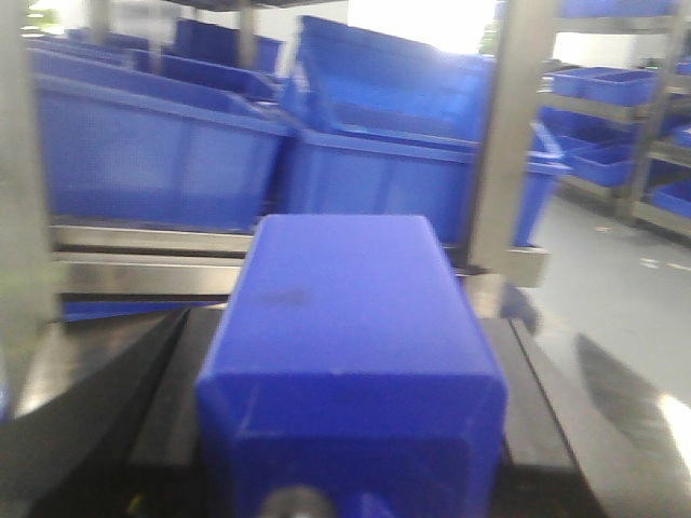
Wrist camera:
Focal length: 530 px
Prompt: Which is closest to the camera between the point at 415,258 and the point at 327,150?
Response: point at 415,258

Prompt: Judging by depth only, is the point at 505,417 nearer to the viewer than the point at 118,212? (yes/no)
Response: yes

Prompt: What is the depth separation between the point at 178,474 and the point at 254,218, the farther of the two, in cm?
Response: 71.8

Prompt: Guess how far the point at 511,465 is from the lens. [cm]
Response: 7.4

